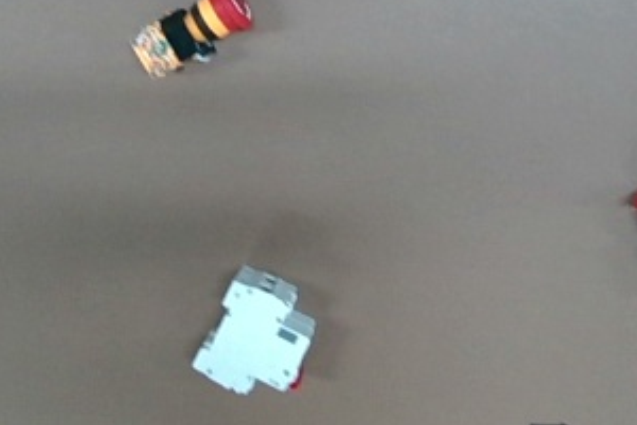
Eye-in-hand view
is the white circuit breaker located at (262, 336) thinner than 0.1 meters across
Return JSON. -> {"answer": true}
